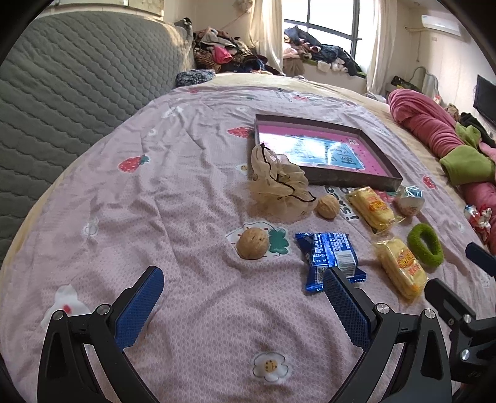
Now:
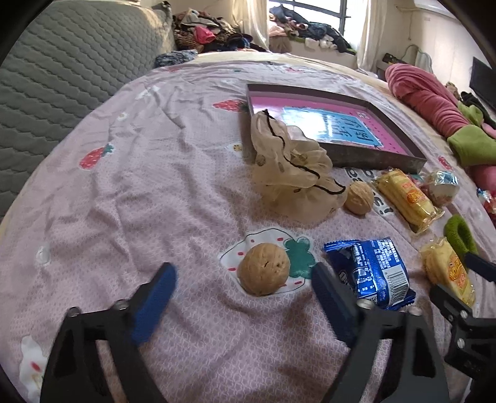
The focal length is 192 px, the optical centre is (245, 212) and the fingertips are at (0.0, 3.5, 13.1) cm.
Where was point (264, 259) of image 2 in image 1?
[252, 235]
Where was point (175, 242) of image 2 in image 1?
[198, 224]
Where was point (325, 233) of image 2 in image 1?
[297, 228]
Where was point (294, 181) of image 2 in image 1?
[276, 191]
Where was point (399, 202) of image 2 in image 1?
[364, 211]
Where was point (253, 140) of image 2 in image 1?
[252, 164]
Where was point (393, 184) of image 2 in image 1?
[359, 197]
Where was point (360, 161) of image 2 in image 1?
[339, 181]
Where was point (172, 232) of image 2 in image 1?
[197, 218]
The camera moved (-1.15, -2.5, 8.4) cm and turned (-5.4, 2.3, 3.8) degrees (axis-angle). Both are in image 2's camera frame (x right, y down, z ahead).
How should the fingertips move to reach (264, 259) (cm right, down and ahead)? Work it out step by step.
In image 1: (252, 235)
Lens distortion: small
With the camera's turn undone = (252, 235) rotated by (5.4, -2.3, -3.8) degrees = (245, 217)
Disparity in y = 217 - 259 = -42 px
Pixels from centre = 217 - 212 = 5 px
Depth = (focal length · move down - pixels from centre · move ahead) / disparity = (192 · (-2.5) - 5 · 8.4) / (-42) = (-480 - 42) / (-42) = -522 / (-42) = 12.4 cm
Right of the camera = (x - centre x) · depth / focal length = (264 - 245) · 12.4 / 192 = 1.2 cm
Down from the camera = (y - centre y) · depth / focal length = (259 - 212) · 12.4 / 192 = 3.0 cm
Offset = (right, down, depth) - fingertips = (1.2, 3.0, 12.4) - (0.0, 3.5, 13.1) = (1.2, -0.5, -0.7) cm
Between the fingers? yes
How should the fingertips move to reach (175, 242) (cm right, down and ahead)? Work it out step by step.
In image 1: (198, 224)
Lens distortion: small
With the camera's turn undone = (198, 224) rotated by (5.4, -2.3, -3.8) degrees = (190, 209)
Disparity in y = 209 - 242 = -33 px
Pixels from centre = 209 - 212 = -3 px
Depth = (focal length · move down - pixels from centre · move ahead) / disparity = (192 · (-2.5) - (-3) · 8.4) / (-33) = (-480 - (-25.2)) / (-33) = -454.8 / (-33) = 13.8 cm
Right of the camera ≈ -5.3 cm
Down from the camera ≈ 2.3 cm
Offset = (right, down, depth) - fingertips = (-5.3, 2.3, 13.8) - (0.0, 3.5, 13.1) = (-5.3, -1.2, 0.7) cm
Between the fingers? no
